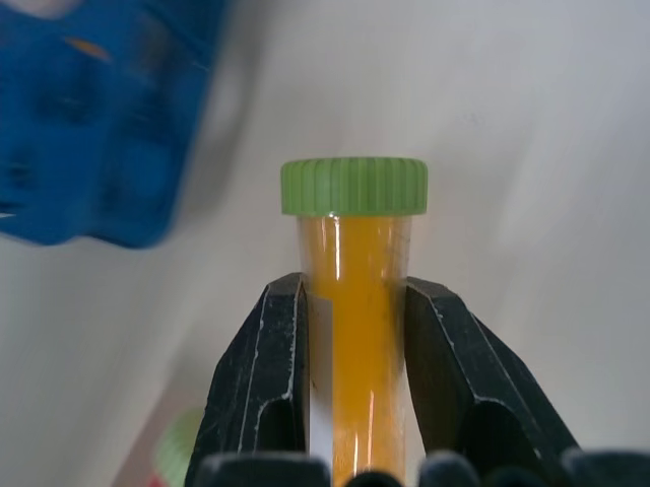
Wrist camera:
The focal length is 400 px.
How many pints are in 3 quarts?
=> 6 pints
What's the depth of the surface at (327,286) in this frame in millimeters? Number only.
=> 86
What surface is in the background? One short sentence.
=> The background is a plain, whitish surface.
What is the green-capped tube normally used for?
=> Holding small samples or liquids
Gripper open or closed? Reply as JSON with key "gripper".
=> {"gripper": "closed"}
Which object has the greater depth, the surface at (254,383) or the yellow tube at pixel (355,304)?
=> yellow tube at pixel (355,304)
